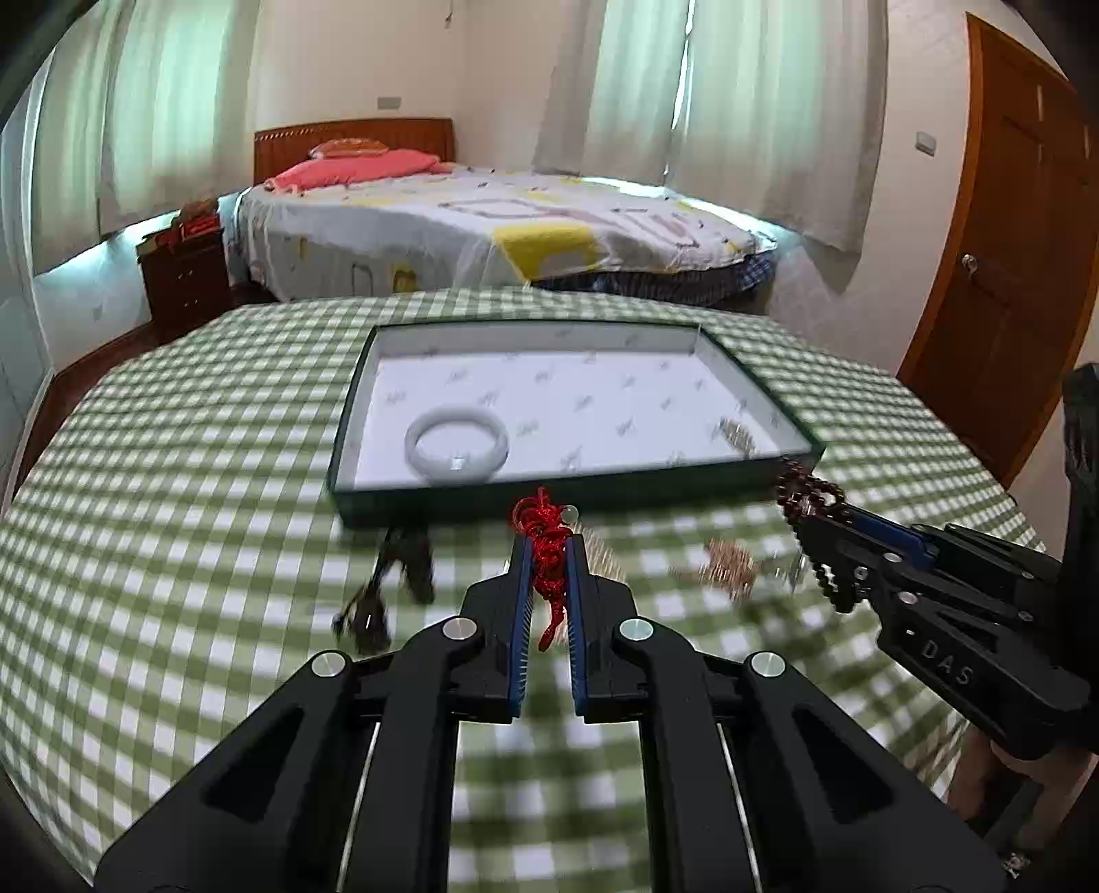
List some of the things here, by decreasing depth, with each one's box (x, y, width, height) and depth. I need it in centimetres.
- red pillow: [309, 137, 80, 22]; 162.2 cm
- red pillow: [264, 149, 187, 43]; 149.3 cm
- bed: [236, 119, 539, 189]; 58.0 cm
- white tray: [329, 321, 493, 183]; 34.2 cm
- white ring: [405, 407, 104, 75]; 26.4 cm

